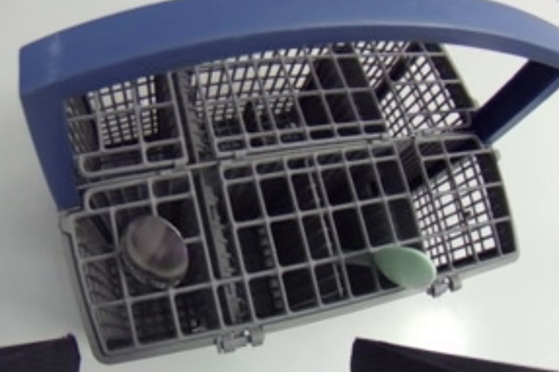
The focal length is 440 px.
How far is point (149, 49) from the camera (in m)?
0.093
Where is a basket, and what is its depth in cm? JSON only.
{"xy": [273, 213], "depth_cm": 20.0}
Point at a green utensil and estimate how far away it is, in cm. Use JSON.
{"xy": [408, 267], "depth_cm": 16.2}
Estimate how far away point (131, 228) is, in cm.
16.1
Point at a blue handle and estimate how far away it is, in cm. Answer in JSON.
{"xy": [293, 26], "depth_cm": 9.4}
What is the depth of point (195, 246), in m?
0.182
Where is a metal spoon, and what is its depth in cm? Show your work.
Location: (152, 250)
Edges: (134, 221), (179, 282)
Size in the image = sqrt((179 - 134)^2 + (282 - 221)^2) = 76 px
Physical size: about 2.8 cm
Distance from the camera = focal length * physical size / size in the image = 440 * 2.8 / 76 = 16.2 cm
